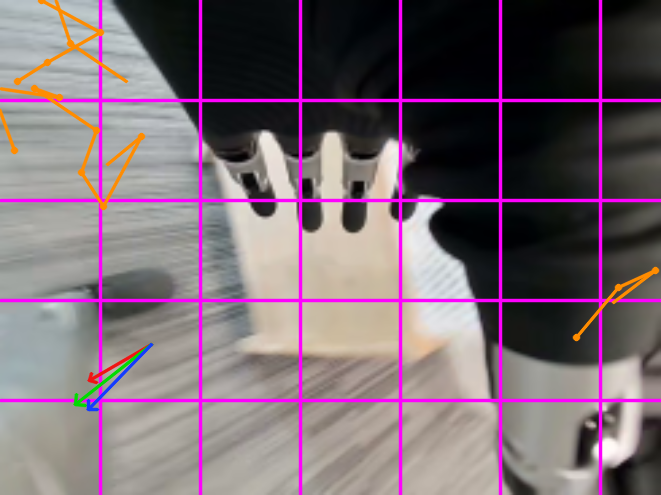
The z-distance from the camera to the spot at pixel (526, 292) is 6.6 centimetres.
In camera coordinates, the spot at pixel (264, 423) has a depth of 58.7 centimetres.
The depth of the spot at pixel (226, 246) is 58.4 centimetres.
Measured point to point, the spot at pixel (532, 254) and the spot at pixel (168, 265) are 55.9 centimetres apart.
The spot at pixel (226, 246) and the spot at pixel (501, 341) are 56.6 centimetres apart.
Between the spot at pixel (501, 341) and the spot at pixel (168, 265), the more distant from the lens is the spot at pixel (168, 265).
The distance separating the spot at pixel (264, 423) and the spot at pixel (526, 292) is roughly 61.5 centimetres.
